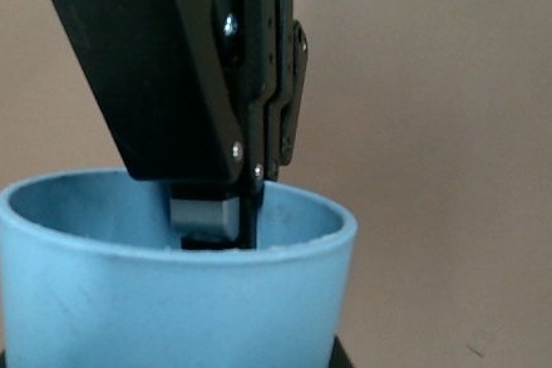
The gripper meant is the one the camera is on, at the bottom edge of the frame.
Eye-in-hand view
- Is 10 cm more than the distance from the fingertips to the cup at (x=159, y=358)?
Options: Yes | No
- Yes
